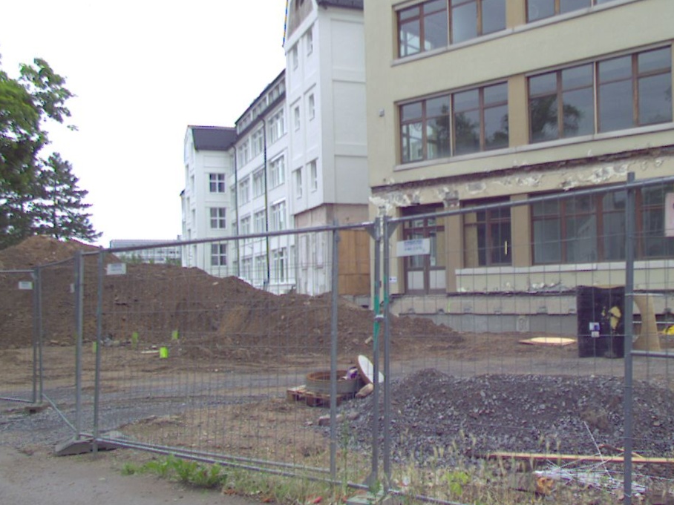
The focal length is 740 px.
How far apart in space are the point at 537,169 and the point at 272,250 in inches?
1724

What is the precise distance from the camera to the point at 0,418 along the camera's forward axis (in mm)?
10013

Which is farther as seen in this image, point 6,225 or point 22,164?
point 6,225

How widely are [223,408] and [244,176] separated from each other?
69037 mm

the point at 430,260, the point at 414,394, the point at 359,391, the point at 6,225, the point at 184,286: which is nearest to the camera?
the point at 414,394

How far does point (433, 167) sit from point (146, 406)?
2012cm

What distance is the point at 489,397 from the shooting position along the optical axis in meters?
7.58

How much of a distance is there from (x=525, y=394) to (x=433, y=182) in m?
22.1

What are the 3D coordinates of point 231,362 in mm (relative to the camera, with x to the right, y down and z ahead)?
(-2303, 2373, 16440)

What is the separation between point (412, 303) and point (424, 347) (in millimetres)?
11172

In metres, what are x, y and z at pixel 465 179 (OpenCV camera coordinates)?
(4.93, -2.72, 28.10)

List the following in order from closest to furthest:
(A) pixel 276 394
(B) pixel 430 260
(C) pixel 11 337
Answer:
(A) pixel 276 394
(C) pixel 11 337
(B) pixel 430 260

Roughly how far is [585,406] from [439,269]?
72.6 ft

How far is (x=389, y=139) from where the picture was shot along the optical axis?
1198 inches

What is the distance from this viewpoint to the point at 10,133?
2217cm

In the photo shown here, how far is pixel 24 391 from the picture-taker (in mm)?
12980

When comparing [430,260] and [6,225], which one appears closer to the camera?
[430,260]

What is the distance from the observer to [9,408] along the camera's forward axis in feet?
36.9

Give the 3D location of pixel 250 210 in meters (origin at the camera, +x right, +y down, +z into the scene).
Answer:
(-8.60, -4.03, 75.53)

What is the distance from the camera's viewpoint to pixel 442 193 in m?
28.6

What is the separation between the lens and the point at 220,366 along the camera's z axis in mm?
15385

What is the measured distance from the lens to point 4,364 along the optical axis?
687 inches

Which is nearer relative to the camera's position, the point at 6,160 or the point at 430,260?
the point at 6,160
